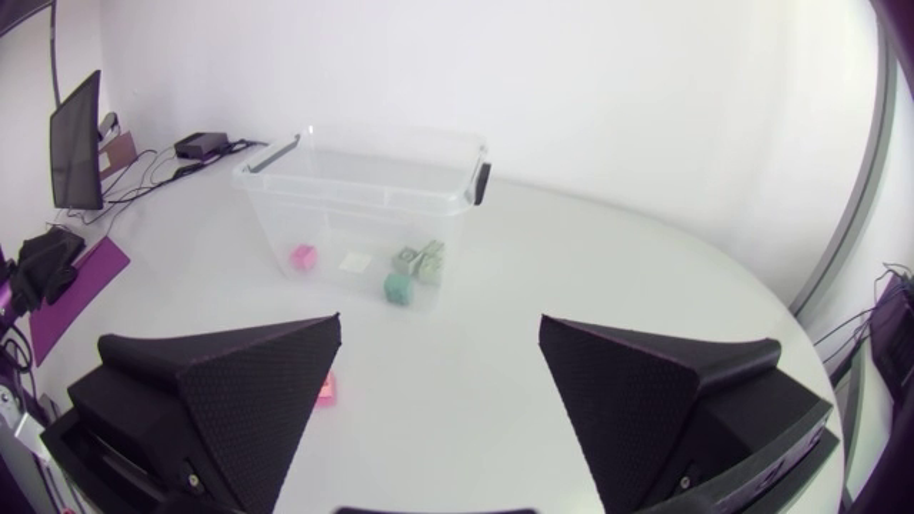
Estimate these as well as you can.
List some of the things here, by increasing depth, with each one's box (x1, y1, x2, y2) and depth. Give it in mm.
1. clear plastic storage box: [233, 126, 490, 308]; 306 mm
2. teal block: [417, 256, 444, 286]; 347 mm
3. teal block: [391, 247, 421, 276]; 348 mm
4. teal block: [384, 273, 413, 306]; 384 mm
5. pink block: [290, 244, 317, 271]; 386 mm

